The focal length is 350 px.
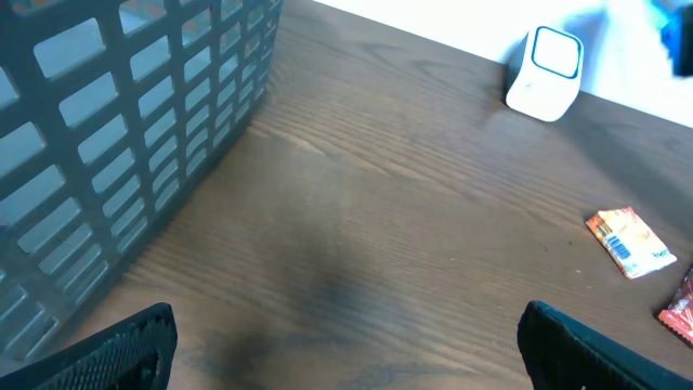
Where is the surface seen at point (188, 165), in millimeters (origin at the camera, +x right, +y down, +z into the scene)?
(-117, -23, 256)

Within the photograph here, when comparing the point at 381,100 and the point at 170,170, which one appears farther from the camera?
the point at 381,100

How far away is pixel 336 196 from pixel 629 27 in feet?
1.821

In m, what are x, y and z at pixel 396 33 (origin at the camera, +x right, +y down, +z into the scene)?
(0.078, -0.268, 0.577)

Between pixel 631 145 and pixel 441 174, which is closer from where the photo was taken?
pixel 441 174

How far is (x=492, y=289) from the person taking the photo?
328 millimetres

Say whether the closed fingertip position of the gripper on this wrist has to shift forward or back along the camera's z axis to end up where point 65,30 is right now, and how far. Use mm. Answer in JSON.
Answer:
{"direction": "forward", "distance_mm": 22}

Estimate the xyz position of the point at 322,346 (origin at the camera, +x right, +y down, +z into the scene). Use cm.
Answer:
(-2.1, 11.2, 26.3)

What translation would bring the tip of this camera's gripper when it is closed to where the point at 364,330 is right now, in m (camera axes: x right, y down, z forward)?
(0.013, 0.073, 0.182)

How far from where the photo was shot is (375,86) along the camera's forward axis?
47.1cm

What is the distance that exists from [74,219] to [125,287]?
0.362 ft

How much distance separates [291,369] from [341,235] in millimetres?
119

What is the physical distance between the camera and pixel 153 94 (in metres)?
0.176

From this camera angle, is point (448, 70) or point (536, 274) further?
point (448, 70)

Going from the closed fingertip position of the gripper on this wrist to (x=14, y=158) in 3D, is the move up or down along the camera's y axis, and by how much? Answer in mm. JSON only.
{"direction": "up", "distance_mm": 47}

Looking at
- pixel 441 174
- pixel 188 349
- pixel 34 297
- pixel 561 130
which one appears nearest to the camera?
pixel 34 297

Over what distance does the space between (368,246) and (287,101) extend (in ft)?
0.655

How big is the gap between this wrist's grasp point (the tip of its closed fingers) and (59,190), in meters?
0.134

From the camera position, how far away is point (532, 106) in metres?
0.505

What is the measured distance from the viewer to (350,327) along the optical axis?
276 mm

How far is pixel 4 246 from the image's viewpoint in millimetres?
132

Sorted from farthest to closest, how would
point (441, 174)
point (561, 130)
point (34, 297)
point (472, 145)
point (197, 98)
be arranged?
point (561, 130) → point (472, 145) → point (441, 174) → point (197, 98) → point (34, 297)

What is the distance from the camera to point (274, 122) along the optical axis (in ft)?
1.259

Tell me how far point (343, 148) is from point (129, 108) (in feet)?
0.804

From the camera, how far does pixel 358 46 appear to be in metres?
0.521

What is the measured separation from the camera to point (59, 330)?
0.651 ft

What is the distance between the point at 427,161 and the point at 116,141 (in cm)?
31.5
